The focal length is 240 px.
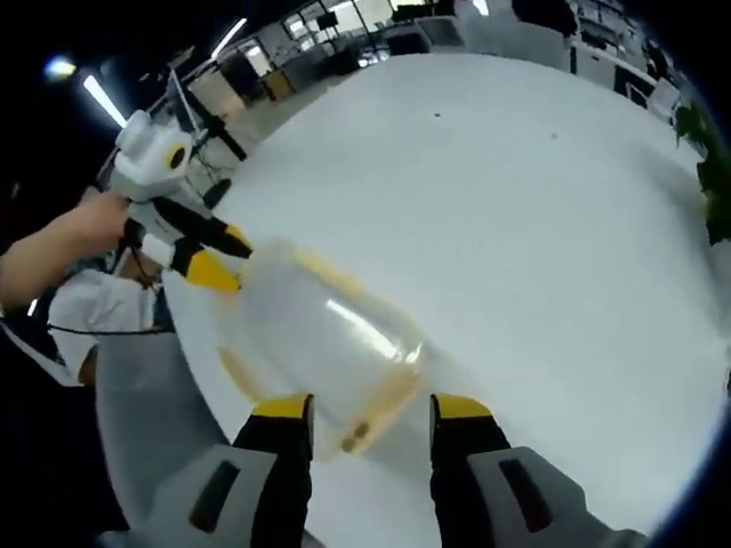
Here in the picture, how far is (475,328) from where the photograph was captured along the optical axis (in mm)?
191

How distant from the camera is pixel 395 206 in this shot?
0.281 meters

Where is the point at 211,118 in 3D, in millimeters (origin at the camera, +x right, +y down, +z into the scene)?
(-527, -546, 535)

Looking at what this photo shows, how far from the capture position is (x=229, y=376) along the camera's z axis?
25.7 centimetres

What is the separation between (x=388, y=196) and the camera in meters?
0.291

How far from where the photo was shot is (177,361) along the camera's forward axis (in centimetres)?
30.1

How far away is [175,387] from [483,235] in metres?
0.471

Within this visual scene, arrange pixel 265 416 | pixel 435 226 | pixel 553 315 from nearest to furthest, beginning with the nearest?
pixel 265 416 < pixel 553 315 < pixel 435 226

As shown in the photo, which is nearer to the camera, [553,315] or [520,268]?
[553,315]

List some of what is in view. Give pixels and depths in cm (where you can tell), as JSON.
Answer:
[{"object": "yellow latch", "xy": [377, 411], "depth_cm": 18.8}, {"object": "white table", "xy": [514, 217], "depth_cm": 22.0}, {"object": "clear plastic food container", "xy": [320, 343]}]

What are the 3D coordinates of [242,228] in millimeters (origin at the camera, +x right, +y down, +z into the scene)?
(-228, -95, 383)

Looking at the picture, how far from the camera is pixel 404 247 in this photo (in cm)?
25.0

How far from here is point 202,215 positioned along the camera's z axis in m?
0.210

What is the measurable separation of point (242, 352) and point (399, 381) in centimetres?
19.8

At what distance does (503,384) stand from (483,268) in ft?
0.351

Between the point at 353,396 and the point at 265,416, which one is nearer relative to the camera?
the point at 265,416

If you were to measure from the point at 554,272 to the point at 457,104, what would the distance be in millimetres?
380

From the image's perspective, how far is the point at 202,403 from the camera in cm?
26.7
